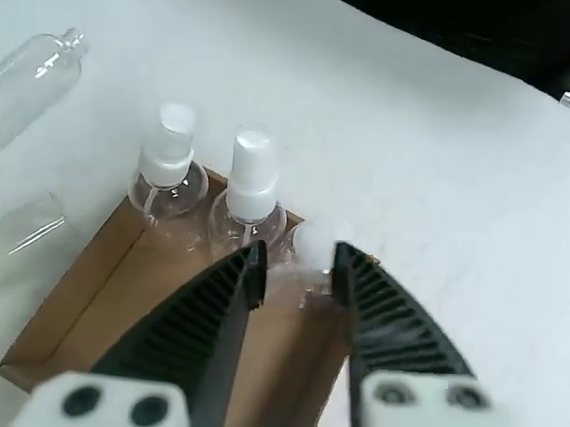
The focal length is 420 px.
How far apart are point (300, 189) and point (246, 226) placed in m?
0.143

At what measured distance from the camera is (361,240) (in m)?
0.326

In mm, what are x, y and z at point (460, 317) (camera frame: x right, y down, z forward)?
(129, 77, 308)

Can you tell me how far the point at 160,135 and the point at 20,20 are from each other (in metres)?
0.307

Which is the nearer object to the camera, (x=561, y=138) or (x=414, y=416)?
(x=414, y=416)

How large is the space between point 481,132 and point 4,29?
441mm

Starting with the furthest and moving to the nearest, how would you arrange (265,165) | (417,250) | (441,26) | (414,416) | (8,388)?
(441,26)
(417,250)
(8,388)
(265,165)
(414,416)

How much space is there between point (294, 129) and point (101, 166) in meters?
0.159

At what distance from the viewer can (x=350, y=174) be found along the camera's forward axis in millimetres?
352

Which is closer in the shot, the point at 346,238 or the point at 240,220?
the point at 240,220

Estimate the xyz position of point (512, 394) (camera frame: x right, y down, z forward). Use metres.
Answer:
(0.157, 0.125, 0.289)

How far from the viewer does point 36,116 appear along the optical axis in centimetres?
33.2

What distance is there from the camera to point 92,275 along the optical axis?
0.898 ft

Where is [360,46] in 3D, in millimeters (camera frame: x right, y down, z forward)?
(76, -168, 420)

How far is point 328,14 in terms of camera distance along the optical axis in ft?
1.424

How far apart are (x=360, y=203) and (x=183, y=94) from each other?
0.179 meters

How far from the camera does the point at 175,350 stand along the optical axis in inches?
3.62

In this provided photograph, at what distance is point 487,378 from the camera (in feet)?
0.956

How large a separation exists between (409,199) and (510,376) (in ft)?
0.486

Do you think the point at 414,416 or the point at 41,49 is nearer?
the point at 414,416

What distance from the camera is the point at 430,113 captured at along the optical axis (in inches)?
15.46

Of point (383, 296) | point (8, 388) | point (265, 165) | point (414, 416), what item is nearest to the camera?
point (414, 416)

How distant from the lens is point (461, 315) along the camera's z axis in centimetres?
30.9
